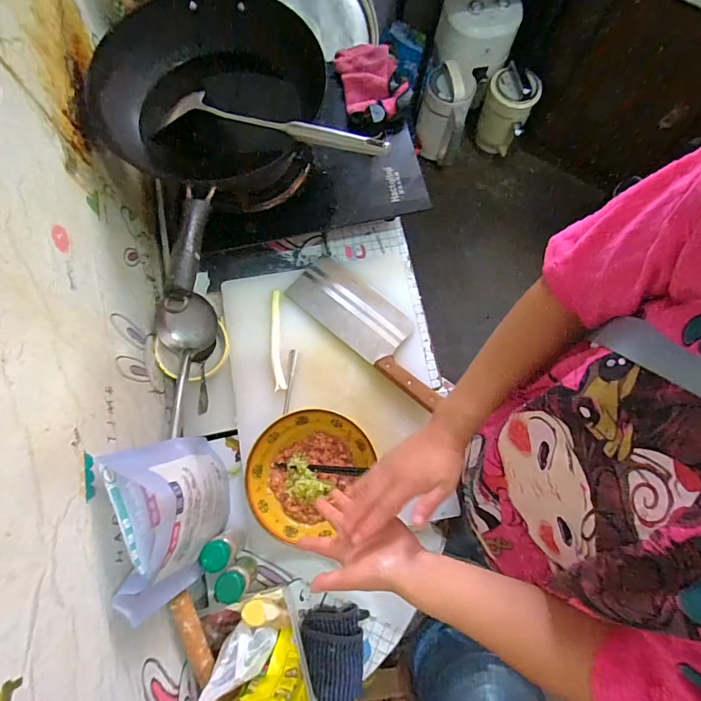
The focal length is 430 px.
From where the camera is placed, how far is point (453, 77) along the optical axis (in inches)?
50.67

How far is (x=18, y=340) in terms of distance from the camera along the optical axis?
1.198 ft

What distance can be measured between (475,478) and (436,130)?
4.148 ft

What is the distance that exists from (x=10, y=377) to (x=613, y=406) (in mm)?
467

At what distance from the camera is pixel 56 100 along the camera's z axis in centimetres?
51.0

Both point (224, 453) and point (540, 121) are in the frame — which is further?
point (540, 121)

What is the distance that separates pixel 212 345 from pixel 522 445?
48.6cm

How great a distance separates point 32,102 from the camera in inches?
18.04

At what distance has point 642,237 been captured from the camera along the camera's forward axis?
0.309 m

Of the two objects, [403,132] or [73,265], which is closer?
[73,265]

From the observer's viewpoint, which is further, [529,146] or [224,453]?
[529,146]

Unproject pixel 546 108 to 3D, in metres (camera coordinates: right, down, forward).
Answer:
(0.609, -0.752, 1.322)

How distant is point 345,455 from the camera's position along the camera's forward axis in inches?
25.04

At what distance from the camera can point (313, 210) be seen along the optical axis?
70.0 centimetres

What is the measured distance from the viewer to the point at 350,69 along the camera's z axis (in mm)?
726

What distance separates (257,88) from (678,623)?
0.859 meters

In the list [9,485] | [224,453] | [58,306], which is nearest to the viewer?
[9,485]

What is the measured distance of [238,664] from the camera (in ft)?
1.617

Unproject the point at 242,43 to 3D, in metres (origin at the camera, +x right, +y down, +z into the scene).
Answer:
(-0.170, -0.484, 0.671)

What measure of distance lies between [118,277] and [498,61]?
1.303 m

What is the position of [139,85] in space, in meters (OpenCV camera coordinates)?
(-0.360, -0.451, 0.723)

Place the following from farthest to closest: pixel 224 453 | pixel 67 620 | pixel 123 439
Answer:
pixel 224 453 → pixel 123 439 → pixel 67 620

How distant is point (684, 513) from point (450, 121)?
1.414m
